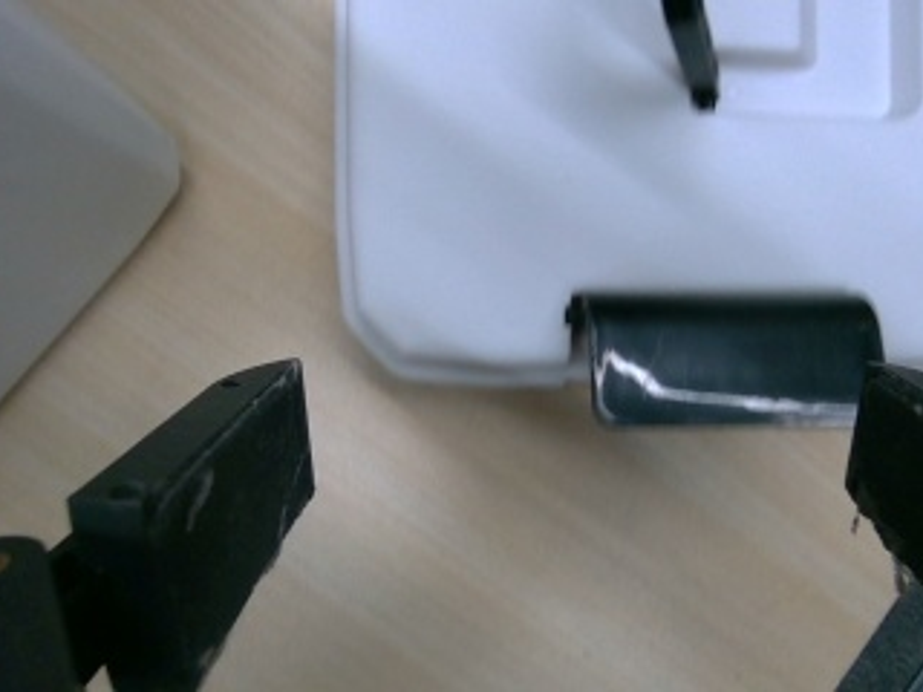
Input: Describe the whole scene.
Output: A white plastic lid or container with a glossy black clip on its edge sits on a light wood-grain surface. Part of a flat grey object shows at the upper left, and dark gripper fingers reach in from the lower left and right edges.
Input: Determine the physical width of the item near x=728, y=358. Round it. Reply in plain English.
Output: 1 inch, roughly.
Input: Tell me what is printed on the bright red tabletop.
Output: The tabletop is not red; it is a light wood-toned surface with no printing visible.
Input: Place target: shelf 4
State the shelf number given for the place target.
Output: The place target is shelf 4.
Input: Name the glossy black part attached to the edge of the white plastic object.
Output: A black latch or clip
